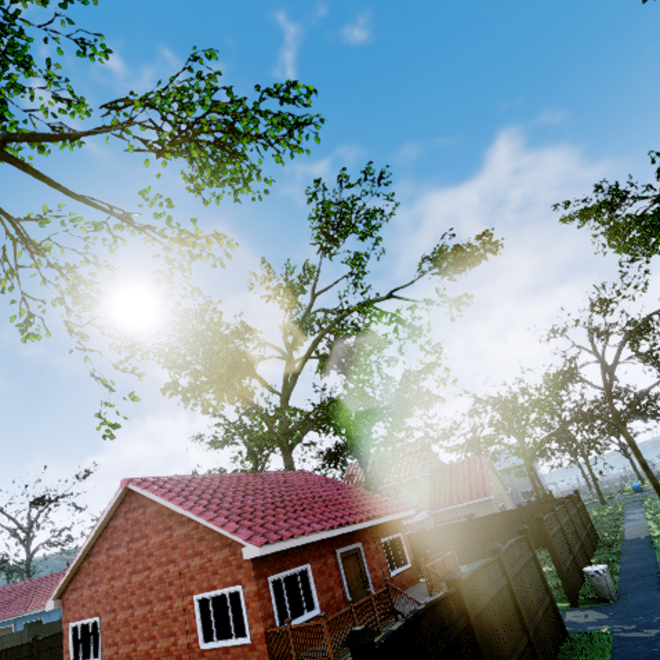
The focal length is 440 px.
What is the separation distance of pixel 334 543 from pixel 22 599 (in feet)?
157

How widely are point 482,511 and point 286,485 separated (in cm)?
2267

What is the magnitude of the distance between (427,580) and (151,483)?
1024 centimetres

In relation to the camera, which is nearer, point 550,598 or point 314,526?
point 550,598

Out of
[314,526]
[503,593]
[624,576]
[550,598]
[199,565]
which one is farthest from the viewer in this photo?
[624,576]

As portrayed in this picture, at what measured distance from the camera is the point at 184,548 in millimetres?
13112

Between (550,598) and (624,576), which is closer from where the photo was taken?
(550,598)

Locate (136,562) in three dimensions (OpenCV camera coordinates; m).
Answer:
(-6.55, 7.85, 14.15)

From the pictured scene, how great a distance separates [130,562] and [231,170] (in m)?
14.8

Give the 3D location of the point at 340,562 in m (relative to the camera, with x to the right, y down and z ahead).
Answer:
(0.33, 8.02, 14.70)

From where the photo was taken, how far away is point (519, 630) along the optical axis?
824 cm

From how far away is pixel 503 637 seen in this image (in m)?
7.46

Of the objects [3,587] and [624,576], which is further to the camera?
[3,587]

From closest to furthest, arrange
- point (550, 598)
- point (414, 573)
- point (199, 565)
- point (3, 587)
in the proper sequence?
point (550, 598) < point (199, 565) < point (414, 573) < point (3, 587)

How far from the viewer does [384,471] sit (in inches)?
1194

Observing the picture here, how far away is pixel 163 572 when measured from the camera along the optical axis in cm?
1337

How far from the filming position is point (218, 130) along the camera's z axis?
47.6 ft

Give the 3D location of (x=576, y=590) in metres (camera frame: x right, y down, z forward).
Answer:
(7.69, 8.19, 13.63)

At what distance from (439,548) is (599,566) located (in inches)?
592

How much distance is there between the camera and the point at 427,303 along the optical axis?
1339 inches

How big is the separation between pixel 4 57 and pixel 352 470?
127ft

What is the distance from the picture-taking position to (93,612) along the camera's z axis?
14791 millimetres

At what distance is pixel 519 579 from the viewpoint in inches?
376
